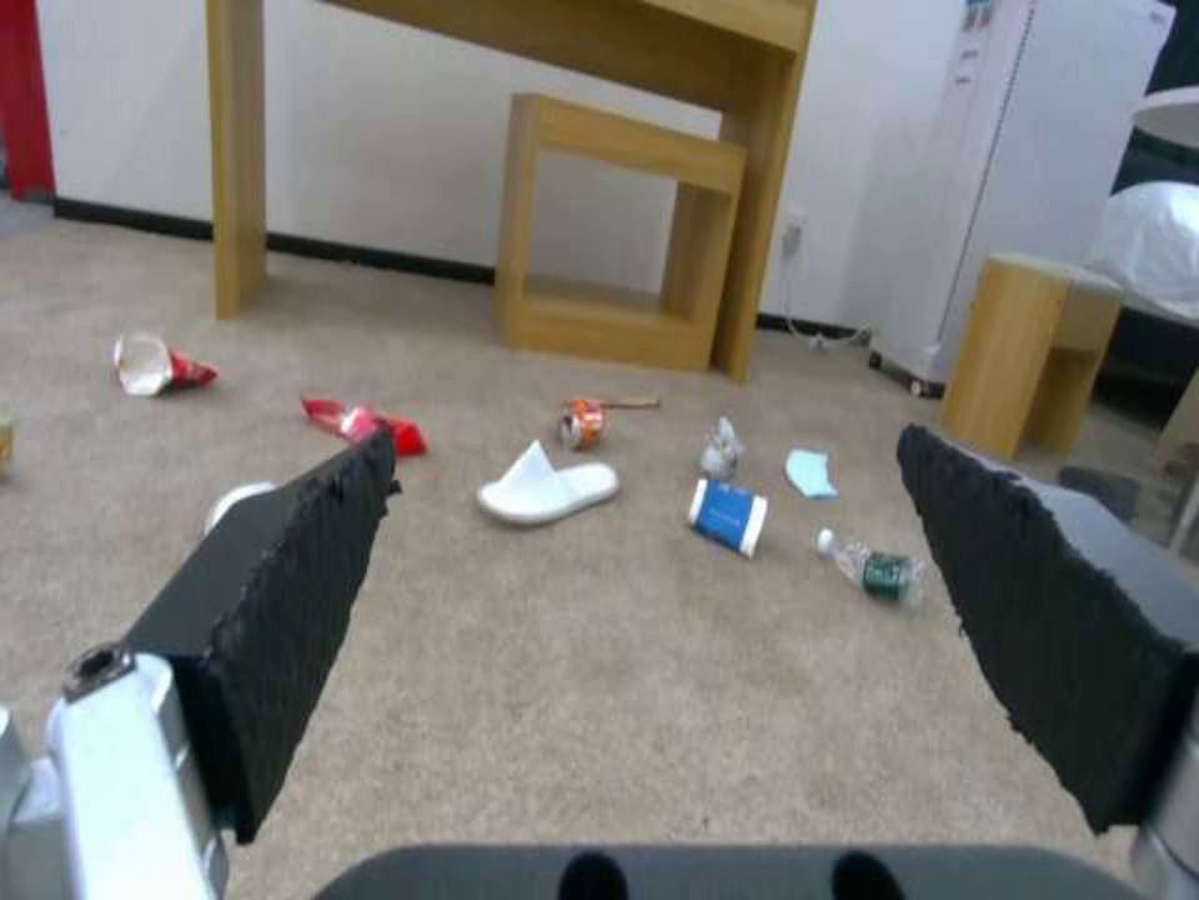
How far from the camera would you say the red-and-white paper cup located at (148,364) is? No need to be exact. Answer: 995 millimeters
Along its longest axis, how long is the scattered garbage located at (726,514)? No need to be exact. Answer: 115 millimeters
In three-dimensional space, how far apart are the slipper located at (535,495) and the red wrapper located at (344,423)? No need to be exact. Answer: 359 millimeters
